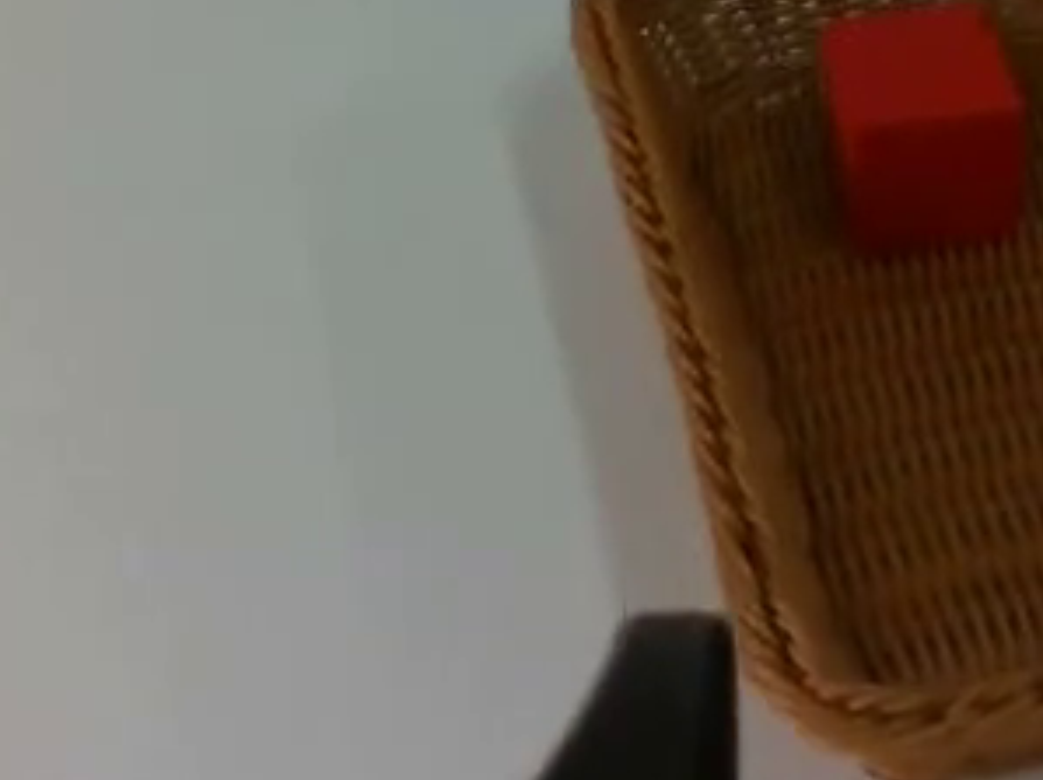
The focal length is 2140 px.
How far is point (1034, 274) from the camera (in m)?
0.618
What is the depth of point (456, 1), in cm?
74.9
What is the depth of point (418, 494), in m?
0.592
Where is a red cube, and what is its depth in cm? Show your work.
Pixel: (929, 113)
Edge pixels: (914, 12), (940, 242)
Size in pixels = √((940 - 914)² + (242 - 12)²) = 231 px
Real size ≈ 6.7 cm
Distance = focal length × real size / size in pixels = 2140 × 6.7 / 231 = 62.1 cm
